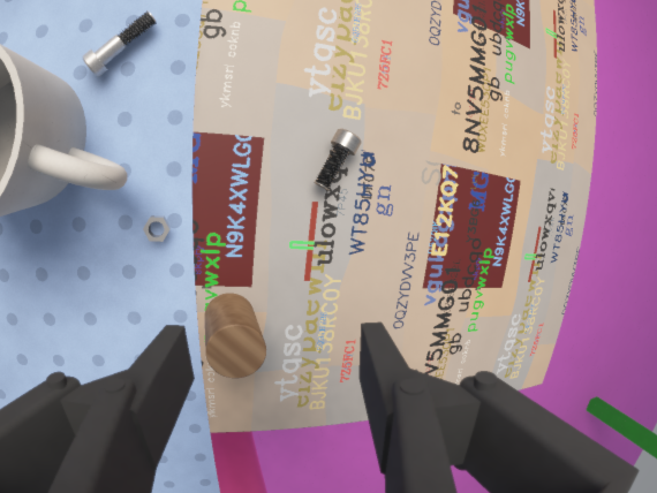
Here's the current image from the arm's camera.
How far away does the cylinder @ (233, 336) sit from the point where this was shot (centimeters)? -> 17 centimeters.
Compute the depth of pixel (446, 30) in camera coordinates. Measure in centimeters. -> 22 centimeters.
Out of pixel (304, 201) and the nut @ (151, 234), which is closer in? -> The nut @ (151, 234).
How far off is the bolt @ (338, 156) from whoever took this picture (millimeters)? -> 204 millimeters.
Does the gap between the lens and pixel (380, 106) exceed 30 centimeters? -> No.
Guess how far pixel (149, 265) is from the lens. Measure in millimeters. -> 194 millimeters.
